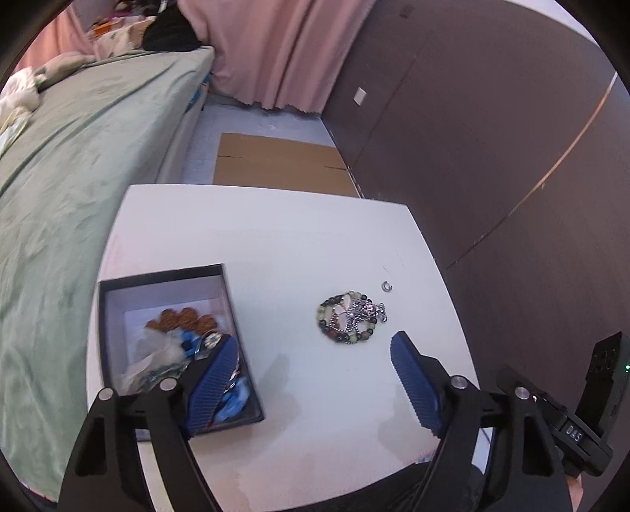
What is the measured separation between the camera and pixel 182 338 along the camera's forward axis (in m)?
0.172

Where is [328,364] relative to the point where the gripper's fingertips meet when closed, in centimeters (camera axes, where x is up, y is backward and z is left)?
(-5.6, -9.0, -1.4)

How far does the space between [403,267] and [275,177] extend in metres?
0.876

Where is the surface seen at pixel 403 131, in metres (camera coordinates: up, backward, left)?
(0.568, -0.831, -0.363)

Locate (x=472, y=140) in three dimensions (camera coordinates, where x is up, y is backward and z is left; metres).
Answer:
(0.399, -0.549, -0.486)

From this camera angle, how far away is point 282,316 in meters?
0.231

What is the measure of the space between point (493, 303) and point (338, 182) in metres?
0.901

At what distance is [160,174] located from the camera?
1.591 ft

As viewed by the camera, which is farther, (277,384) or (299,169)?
(299,169)

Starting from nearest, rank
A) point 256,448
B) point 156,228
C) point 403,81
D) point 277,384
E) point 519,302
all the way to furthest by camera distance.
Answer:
point 256,448 → point 277,384 → point 156,228 → point 519,302 → point 403,81

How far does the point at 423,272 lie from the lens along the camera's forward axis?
32.9 centimetres

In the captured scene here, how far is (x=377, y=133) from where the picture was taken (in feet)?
3.248

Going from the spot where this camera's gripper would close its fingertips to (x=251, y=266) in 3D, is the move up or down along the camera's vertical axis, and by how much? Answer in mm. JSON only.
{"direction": "up", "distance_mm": 39}

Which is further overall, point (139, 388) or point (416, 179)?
point (416, 179)

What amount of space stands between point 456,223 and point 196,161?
108.6cm

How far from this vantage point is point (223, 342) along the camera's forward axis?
9.5 cm

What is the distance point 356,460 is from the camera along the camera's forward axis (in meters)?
0.171

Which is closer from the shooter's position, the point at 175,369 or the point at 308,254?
the point at 175,369

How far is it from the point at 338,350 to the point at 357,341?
0.076ft

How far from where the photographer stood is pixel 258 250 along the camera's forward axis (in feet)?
0.857

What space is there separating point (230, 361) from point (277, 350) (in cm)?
12.3

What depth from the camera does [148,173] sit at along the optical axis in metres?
0.351

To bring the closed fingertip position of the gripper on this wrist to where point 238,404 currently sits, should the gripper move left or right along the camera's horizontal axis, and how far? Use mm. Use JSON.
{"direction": "left", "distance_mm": 50}

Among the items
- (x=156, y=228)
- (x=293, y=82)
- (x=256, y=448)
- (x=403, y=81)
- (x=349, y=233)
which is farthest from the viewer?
(x=293, y=82)

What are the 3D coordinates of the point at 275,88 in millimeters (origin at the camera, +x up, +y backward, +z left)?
(1142, -1195, 247)

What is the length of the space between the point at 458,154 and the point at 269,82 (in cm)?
119.8

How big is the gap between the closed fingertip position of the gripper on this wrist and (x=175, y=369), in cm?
11.2
